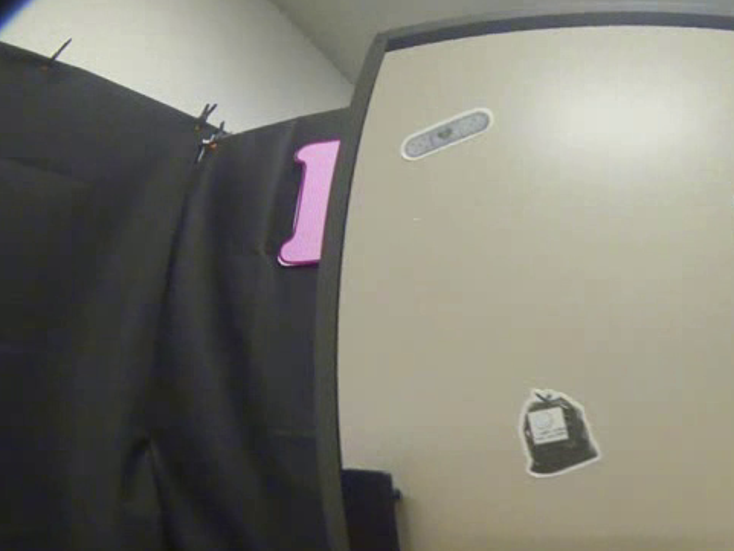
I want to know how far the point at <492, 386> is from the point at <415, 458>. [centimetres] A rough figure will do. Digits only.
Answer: 7
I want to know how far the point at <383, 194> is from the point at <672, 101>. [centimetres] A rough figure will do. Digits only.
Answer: 20
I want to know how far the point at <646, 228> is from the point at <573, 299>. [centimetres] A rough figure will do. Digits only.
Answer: 6
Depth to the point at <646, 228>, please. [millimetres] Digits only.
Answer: 244
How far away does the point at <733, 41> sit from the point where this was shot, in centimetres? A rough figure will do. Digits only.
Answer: 26
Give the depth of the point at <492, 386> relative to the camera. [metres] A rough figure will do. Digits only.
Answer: 0.26
